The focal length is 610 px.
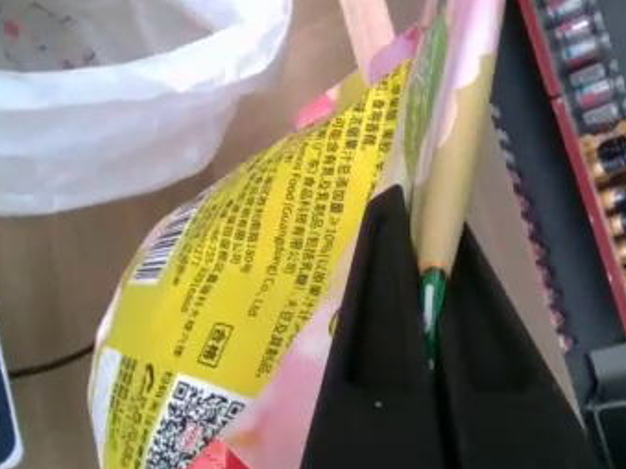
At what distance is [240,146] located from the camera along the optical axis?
22.15 inches

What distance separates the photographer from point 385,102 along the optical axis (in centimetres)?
13.0

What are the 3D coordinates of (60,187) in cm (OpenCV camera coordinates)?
(-13.8, -2.6, 34.5)

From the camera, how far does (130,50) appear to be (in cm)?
45.6

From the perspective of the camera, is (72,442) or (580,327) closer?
(72,442)

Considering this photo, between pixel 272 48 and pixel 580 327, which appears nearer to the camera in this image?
pixel 272 48

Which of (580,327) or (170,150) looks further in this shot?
(580,327)

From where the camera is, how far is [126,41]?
454 mm

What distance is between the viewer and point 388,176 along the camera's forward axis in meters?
0.121

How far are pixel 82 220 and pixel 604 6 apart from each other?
1617 millimetres

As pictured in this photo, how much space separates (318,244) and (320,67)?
42.3 cm

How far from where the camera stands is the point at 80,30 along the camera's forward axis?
45.1 cm

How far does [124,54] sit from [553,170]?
149.3 centimetres

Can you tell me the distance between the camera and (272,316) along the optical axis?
129mm

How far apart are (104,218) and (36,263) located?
2.51 inches

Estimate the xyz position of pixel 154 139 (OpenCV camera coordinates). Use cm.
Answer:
(-8.8, -5.3, 34.8)

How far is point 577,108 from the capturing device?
1.605m

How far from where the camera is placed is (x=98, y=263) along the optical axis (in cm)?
43.1

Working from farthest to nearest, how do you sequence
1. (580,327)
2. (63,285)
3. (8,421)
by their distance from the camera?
(580,327)
(63,285)
(8,421)

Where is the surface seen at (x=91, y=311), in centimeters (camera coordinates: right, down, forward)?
(-14.5, 5.1, 41.4)

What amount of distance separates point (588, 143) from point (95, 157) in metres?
1.515

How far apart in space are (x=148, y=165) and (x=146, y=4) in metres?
0.142

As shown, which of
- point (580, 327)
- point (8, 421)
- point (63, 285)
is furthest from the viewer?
point (580, 327)
